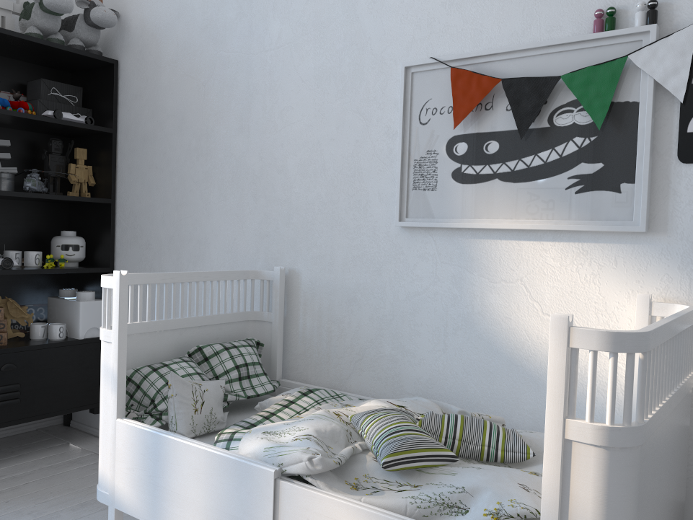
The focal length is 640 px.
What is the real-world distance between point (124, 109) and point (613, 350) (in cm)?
240

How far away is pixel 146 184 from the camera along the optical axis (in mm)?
2691

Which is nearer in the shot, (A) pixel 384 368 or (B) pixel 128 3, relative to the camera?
(A) pixel 384 368

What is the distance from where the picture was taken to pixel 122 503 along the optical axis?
167 cm

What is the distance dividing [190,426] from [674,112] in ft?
4.70

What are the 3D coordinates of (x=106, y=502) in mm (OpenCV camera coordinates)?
(-652, 658, 1728)

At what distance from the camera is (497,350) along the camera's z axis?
5.87 ft

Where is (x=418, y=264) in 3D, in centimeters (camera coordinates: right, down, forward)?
(22, 1, 193)

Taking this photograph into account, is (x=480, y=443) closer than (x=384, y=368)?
Yes

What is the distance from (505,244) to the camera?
5.81ft

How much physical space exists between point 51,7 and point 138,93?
446mm

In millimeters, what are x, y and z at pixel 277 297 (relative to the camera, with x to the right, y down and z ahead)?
(-236, 129, 2197)

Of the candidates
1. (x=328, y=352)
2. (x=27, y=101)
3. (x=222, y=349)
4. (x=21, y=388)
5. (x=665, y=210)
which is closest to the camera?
(x=665, y=210)

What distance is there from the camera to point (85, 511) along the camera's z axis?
83.3 inches

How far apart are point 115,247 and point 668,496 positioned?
92.1 inches

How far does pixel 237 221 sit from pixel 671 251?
146 cm

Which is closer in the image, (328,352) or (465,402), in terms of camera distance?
(465,402)

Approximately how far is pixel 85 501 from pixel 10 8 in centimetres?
199

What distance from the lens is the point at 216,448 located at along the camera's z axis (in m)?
1.48

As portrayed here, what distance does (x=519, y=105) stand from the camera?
5.59 feet

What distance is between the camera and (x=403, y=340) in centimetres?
196

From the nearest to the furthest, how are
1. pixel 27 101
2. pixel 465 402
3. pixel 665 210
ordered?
pixel 665 210 → pixel 465 402 → pixel 27 101

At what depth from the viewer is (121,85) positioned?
2.79 m
